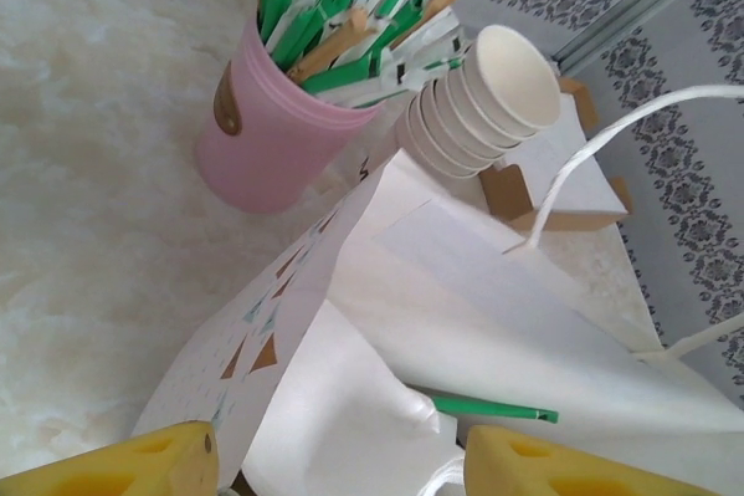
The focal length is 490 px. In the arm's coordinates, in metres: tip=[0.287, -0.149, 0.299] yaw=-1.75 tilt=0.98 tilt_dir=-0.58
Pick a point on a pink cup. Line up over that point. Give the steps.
Pink cup: at (270, 137)
Spot straight below the gripper: (124, 473)
Gap right in the picture ≈ 0.044 m
Gap up in the picture ≈ 0.216 m
Picture right, in the arm's axes = (cos(yaw), sin(yaw)) = (cos(-1.75), sin(-1.75)) = (-0.178, -0.984)
Picture up, in the arm's axes = (-sin(yaw), cos(yaw)) = (0.984, -0.178)
Move = gap right * picture right + gap up * picture up = 0.044 * (-0.178, -0.984) + 0.216 * (0.984, -0.178) = (0.205, -0.082) m
Target = tip + move = (0.287, -0.149) + (0.205, -0.082) = (0.492, -0.231) m
Length of the move = sqrt(0.205^2 + (-0.082)^2) = 0.221 m
Lined up before the move (within 0.02 m)? 0.221 >= 0.02, so no
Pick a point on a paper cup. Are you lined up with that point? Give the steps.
Paper cup: at (511, 78)
Spot straight below the gripper: (124, 473)
Gap right in the picture ≈ 0.197 m
Gap up in the picture ≈ 0.271 m
Picture right, in the arm's axes = (cos(yaw), sin(yaw)) = (cos(-1.75), sin(-1.75)) = (-0.178, -0.984)
Picture up, in the arm's axes = (-sin(yaw), cos(yaw)) = (0.984, -0.178)
Move = gap right * picture right + gap up * picture up = 0.197 * (-0.178, -0.984) + 0.271 * (0.984, -0.178) = (0.232, -0.242) m
Target = tip + move = (0.287, -0.149) + (0.232, -0.242) = (0.519, -0.391) m
Length of the move = sqrt(0.232^2 + (-0.242)^2) = 0.335 m
Lined up (within 0.02 m)? 0.335 >= 0.02, so no
